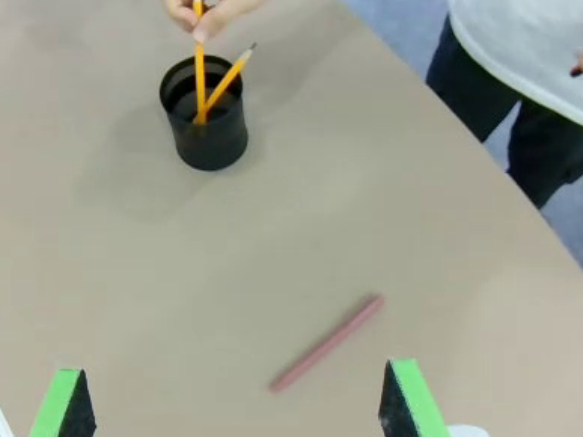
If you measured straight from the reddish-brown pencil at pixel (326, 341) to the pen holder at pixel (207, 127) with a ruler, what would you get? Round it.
It's about 9 inches.
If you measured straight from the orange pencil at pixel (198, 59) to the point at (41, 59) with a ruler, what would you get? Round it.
It's about 11 inches.
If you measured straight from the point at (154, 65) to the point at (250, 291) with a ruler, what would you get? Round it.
It's about 12 inches.
